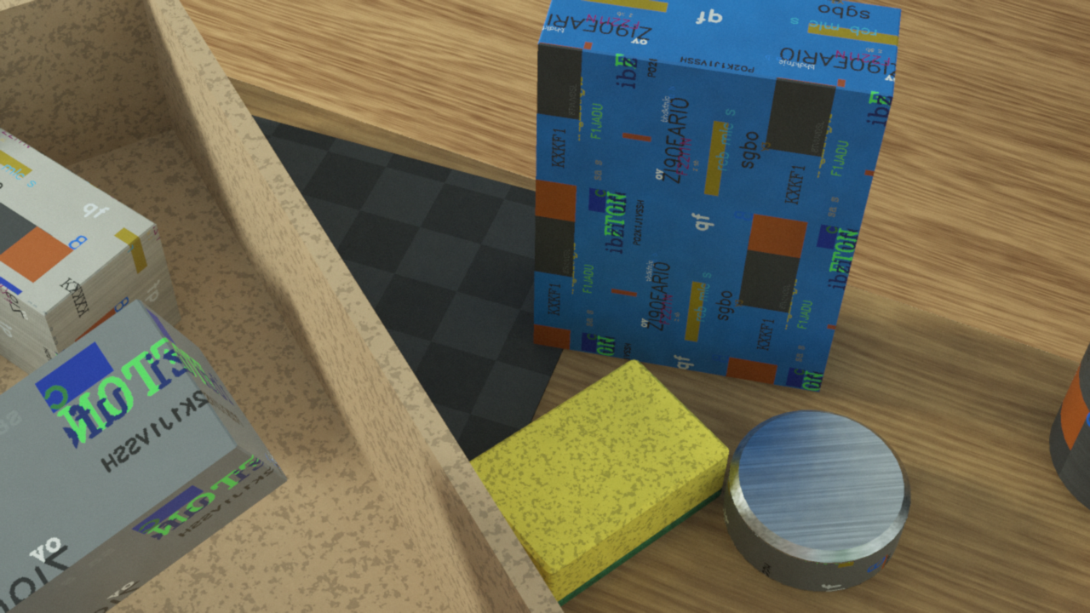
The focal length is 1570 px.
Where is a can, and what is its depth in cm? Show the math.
Pixel: (816, 501)
Edges: (728, 474), (902, 527)
Apparent size = √((902 - 728)² + (527 - 474)²) = 182 px
Actual size ≈ 8.3 cm
Depth = focal length × actual size / apparent size = 1570 × 8.3 / 182 = 71.6 cm
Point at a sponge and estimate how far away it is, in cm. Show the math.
Pixel: (602, 477)
Edges: (565, 402), (653, 542)
Apparent size = √((653 - 565)² + (542 - 402)²) = 165 px
Actual size ≈ 7.8 cm
Depth = focal length × actual size / apparent size = 1570 × 7.8 / 165 = 74.2 cm
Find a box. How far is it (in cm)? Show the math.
Pixel: (706, 178)
Edges: (536, 154), (866, 201)
Apparent size = √((866 - 536)² + (201 - 154)²) = 333 px
Actual size ≈ 14.9 cm
Depth = focal length × actual size / apparent size = 1570 × 14.9 / 333 = 70.2 cm
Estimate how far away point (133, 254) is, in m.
0.77
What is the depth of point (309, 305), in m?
0.75
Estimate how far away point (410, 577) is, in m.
0.73
